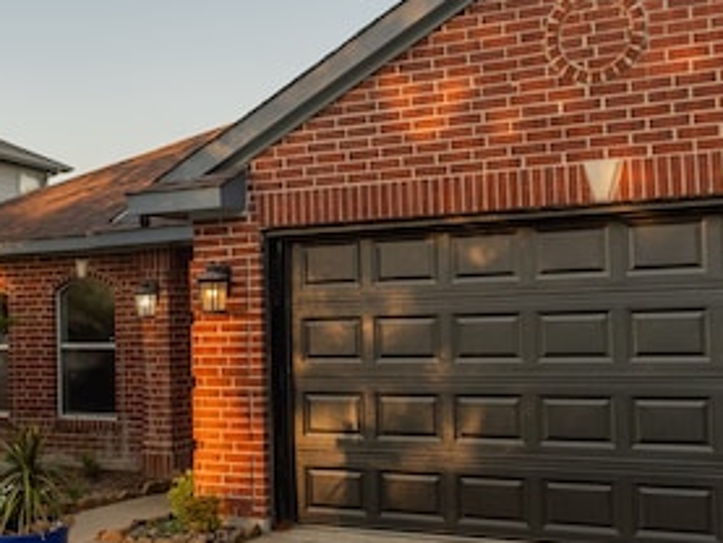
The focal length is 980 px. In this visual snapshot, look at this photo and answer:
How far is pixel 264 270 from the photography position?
769cm

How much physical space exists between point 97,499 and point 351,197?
13.2 ft

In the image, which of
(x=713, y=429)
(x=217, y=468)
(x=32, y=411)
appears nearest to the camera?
(x=713, y=429)

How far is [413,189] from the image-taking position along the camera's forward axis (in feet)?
23.5

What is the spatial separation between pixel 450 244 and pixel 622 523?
224cm

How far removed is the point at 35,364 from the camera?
1152 centimetres

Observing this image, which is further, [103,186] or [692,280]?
[103,186]

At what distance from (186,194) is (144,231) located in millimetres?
2679

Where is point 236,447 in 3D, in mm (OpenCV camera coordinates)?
(-991, 1385, 7693)

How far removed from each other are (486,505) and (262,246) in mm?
2574

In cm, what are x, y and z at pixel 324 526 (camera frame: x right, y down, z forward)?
(-29, 198, 767)

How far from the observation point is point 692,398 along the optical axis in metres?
6.51

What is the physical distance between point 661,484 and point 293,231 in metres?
3.19

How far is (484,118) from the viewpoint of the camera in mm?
6979

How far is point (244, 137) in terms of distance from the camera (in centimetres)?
767

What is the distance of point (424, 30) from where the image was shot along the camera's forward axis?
716cm

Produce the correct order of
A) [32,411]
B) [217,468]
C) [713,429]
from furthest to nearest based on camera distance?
[32,411] > [217,468] > [713,429]

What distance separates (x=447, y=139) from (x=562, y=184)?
0.91 m

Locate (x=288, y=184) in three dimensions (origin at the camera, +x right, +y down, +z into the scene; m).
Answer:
(-0.58, -0.68, 7.63)

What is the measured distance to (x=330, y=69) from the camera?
291 inches

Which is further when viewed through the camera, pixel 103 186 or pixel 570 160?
pixel 103 186

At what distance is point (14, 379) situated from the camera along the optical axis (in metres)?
11.7

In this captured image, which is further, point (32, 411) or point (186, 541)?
point (32, 411)
